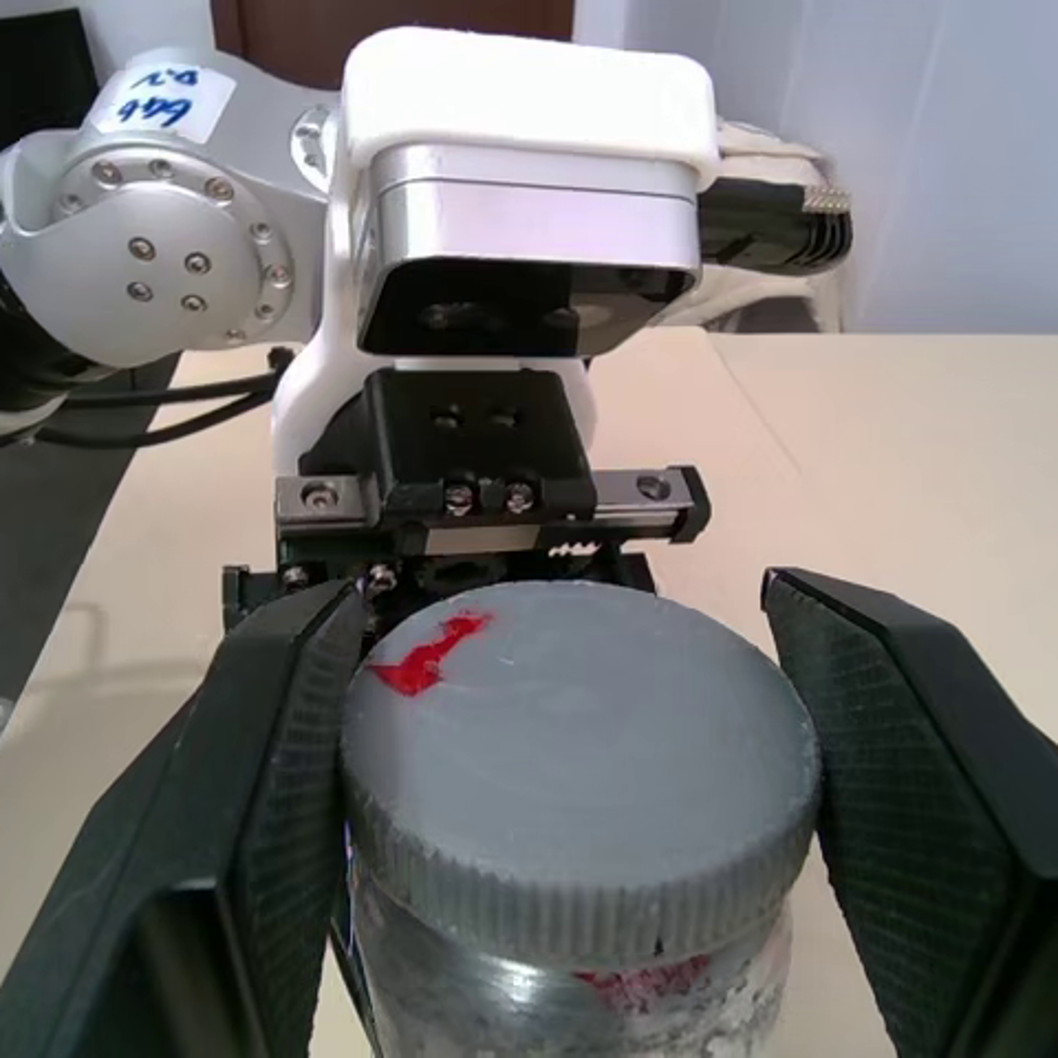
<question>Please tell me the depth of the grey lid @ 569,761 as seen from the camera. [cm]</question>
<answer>About 7.9 centimetres.</answer>
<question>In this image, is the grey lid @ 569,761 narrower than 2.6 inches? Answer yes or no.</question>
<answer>Yes.</answer>
